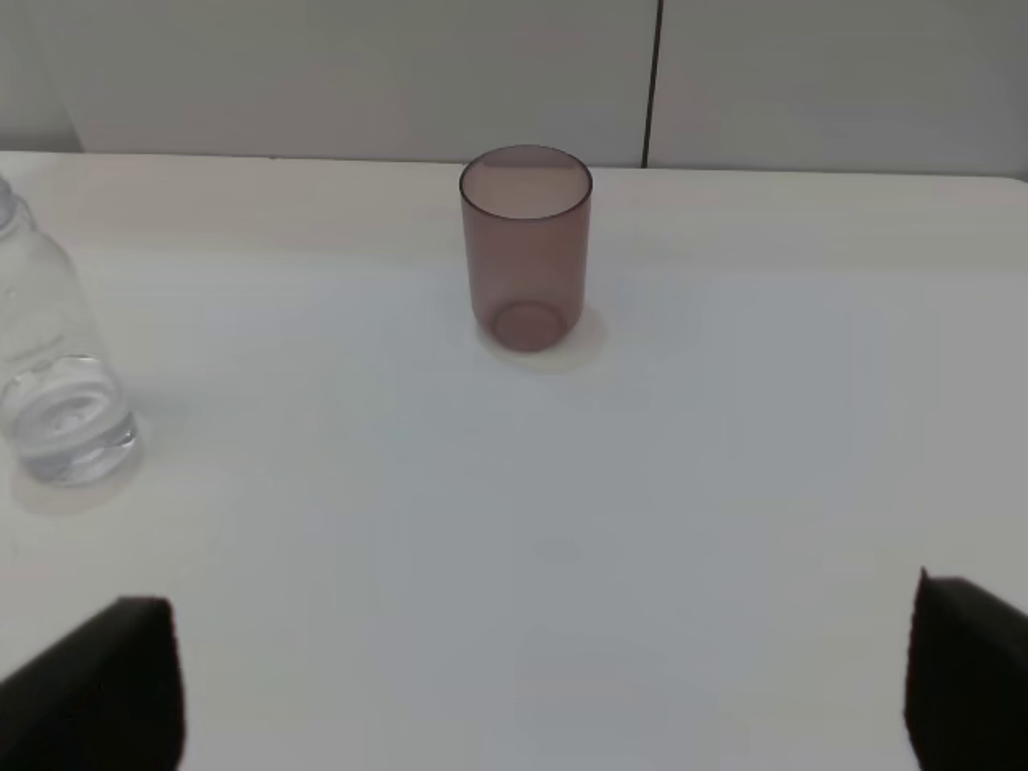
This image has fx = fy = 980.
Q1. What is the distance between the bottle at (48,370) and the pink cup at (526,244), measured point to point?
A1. They're about 23.3 cm apart.

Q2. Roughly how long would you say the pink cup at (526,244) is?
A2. Around 11.5 cm long.

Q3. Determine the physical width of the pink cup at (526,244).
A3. Somewhere near 6.5 cm.

